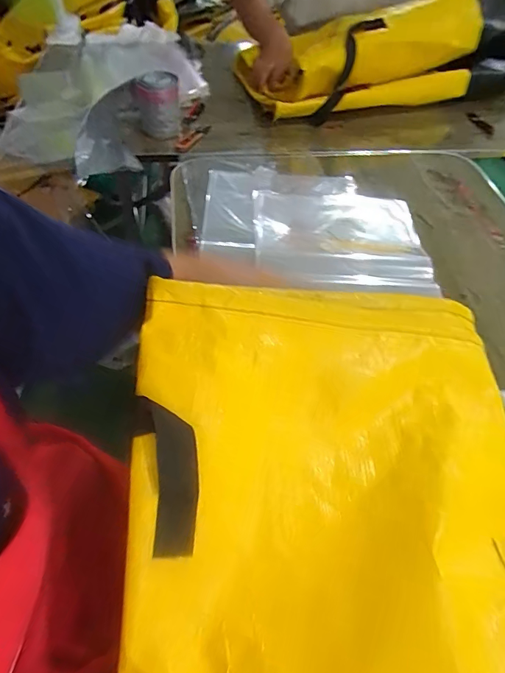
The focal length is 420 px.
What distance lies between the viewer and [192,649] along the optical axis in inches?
11.57

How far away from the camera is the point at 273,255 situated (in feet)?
2.14

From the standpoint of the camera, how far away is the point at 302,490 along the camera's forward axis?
0.35 metres

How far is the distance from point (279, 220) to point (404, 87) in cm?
49.6

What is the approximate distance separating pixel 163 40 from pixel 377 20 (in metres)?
0.51

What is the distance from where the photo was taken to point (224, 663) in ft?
0.96

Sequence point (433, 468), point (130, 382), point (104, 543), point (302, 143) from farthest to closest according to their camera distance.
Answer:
point (130, 382)
point (302, 143)
point (104, 543)
point (433, 468)

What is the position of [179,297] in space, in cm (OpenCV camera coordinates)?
(-5.8, -3.1, 33.0)

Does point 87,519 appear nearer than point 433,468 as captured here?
No

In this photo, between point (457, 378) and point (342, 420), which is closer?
point (342, 420)

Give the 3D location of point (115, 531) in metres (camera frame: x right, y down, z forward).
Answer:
(-0.133, 0.191, 0.410)

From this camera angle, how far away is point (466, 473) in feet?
1.21

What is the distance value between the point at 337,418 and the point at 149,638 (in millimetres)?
214

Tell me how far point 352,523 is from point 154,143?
0.78 meters

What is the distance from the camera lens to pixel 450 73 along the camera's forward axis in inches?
37.21

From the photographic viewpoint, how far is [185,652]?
293mm

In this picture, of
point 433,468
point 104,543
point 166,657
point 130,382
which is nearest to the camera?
point 166,657

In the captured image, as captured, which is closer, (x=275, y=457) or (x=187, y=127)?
(x=275, y=457)

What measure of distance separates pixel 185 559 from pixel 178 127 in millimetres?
773

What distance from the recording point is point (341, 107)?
89.0cm

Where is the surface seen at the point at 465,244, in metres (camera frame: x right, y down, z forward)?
(0.346, -0.149, 0.682)

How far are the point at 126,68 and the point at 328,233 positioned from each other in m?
0.76

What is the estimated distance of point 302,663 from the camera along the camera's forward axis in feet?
0.97
